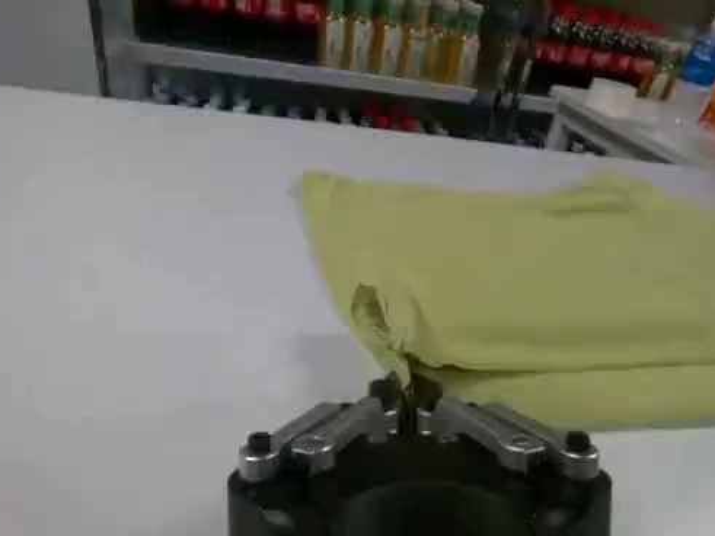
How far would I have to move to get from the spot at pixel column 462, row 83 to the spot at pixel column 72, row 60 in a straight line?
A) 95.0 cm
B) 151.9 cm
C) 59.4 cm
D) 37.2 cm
A) 95.0 cm
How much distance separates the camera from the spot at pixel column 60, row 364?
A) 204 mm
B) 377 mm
A) 204 mm
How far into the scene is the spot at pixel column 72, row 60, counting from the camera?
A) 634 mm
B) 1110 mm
B) 1110 mm
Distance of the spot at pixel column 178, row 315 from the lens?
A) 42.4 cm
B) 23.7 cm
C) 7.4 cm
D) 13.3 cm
B) 23.7 cm
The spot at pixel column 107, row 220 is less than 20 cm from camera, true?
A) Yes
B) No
B) No
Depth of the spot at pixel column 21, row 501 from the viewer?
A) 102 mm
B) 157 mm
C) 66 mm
B) 157 mm
